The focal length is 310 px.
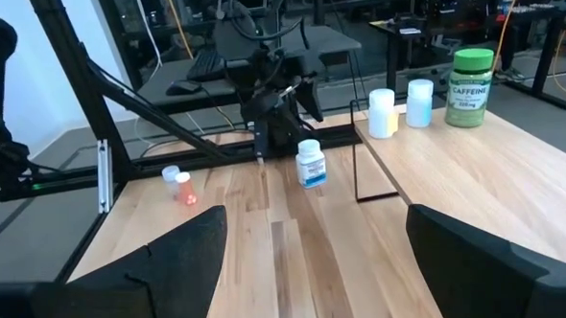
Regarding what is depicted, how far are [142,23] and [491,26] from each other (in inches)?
128.83

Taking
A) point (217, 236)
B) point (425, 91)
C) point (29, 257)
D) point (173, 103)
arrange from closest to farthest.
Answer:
point (217, 236) → point (425, 91) → point (29, 257) → point (173, 103)

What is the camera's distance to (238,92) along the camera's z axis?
1.017 meters

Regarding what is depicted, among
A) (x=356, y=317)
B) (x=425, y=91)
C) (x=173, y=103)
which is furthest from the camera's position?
(x=173, y=103)

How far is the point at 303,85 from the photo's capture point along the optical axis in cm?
55.2

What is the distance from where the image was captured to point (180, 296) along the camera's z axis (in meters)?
0.071

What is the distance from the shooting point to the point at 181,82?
102.8 cm

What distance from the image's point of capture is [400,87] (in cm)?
317.1

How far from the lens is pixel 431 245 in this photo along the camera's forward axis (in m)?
0.088

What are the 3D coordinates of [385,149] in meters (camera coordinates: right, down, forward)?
(0.130, -0.011, 0.391)

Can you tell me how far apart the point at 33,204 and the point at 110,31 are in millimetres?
3291

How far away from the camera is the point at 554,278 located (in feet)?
0.183

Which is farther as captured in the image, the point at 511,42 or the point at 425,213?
the point at 511,42

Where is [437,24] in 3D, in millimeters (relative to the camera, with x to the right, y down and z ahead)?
(1054, -915, 2078)

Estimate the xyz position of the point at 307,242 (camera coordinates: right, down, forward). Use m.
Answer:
(0.037, 0.127, 0.466)

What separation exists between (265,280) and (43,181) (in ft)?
1.991

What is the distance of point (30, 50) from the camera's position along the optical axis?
9.804 feet

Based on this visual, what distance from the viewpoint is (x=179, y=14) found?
338.4 cm

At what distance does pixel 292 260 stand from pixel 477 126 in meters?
0.314

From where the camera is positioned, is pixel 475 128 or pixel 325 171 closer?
pixel 475 128

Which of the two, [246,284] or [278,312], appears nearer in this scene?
[278,312]

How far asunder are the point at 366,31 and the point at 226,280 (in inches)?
135.72

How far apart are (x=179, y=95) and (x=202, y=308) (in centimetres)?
98.8
